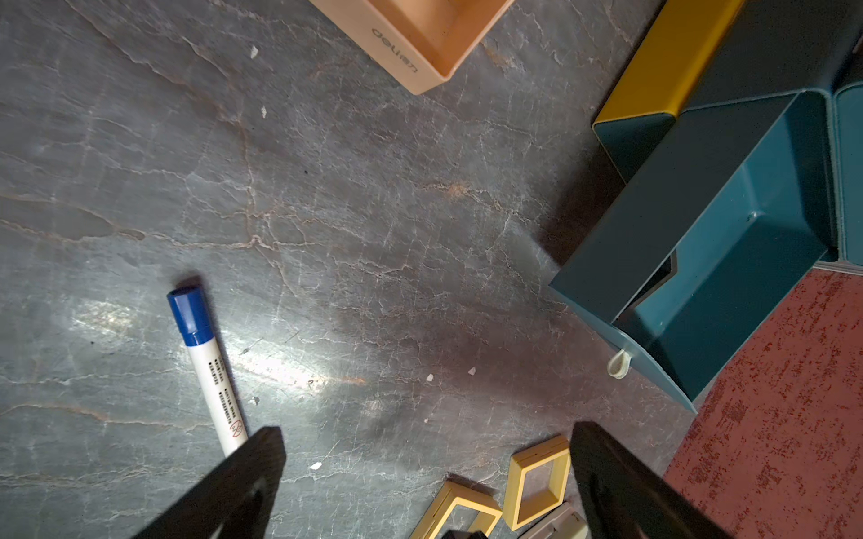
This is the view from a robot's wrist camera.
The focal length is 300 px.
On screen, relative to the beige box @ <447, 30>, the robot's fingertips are lower.
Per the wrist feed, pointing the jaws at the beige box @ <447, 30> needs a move up.
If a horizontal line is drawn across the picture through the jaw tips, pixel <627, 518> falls below it.
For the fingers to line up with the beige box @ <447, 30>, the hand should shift 1.4 centimeters to the right.
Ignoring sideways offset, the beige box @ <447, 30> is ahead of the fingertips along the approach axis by 19.5 centimeters.
